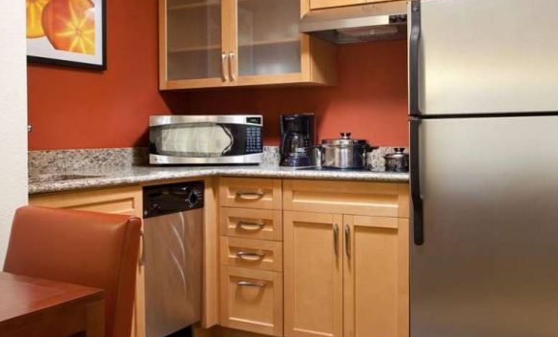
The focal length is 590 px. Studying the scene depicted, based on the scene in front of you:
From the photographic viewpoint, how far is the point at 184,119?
3.10 metres

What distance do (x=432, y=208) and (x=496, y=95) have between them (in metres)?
0.50

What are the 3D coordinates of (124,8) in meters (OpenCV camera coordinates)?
(-0.85, -0.88, 3.26)

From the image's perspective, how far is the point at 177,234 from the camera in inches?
106

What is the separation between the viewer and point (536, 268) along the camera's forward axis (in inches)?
85.0

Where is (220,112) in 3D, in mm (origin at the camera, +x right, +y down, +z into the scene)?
(-358, -348, 3638)

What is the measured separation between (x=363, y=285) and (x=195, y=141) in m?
1.18

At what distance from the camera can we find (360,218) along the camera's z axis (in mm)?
2548

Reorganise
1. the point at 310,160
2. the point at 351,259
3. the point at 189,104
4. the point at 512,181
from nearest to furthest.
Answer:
the point at 512,181, the point at 351,259, the point at 310,160, the point at 189,104

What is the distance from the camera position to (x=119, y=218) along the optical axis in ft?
4.24

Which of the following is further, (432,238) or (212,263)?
(212,263)

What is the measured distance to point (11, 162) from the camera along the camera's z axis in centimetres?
175

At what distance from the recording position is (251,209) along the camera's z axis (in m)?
2.82

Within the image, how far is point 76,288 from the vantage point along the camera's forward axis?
1.08m

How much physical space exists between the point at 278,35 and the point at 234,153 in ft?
2.18

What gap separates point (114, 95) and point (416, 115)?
5.59 feet

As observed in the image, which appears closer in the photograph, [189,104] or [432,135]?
[432,135]

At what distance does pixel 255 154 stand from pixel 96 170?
819 millimetres

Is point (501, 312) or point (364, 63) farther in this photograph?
point (364, 63)

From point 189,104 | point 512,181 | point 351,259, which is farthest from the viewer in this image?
point 189,104

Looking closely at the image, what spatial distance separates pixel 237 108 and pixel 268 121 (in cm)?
24

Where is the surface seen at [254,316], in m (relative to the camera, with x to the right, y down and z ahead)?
(-0.12, 0.71, 2.83)

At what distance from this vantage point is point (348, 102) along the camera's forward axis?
10.5ft
